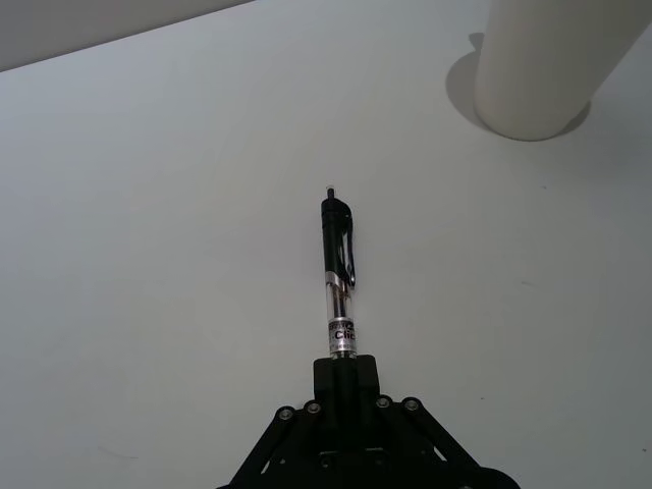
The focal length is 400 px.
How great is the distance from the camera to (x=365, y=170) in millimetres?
222

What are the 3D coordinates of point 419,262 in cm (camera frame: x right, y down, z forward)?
(4.4, 1.2, 19.4)

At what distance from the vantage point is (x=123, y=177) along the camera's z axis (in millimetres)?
221

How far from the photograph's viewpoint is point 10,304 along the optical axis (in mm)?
184

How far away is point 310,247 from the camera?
0.656 feet

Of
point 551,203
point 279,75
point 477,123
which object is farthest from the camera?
point 279,75

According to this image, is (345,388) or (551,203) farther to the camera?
(551,203)

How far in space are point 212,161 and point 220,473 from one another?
0.154 metres

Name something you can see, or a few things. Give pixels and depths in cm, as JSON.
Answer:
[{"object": "pen", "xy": [339, 270], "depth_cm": 18.2}]

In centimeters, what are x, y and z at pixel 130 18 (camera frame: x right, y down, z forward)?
(-15.2, -17.0, 30.7)

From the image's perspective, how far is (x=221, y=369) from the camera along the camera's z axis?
6.81 inches

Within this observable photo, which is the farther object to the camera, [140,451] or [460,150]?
[460,150]

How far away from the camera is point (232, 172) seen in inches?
8.74

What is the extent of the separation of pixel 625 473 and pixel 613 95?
0.718 feet

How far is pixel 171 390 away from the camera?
16.8cm

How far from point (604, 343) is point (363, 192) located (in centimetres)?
13.0

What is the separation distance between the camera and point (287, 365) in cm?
17.3

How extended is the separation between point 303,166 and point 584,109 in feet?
0.585
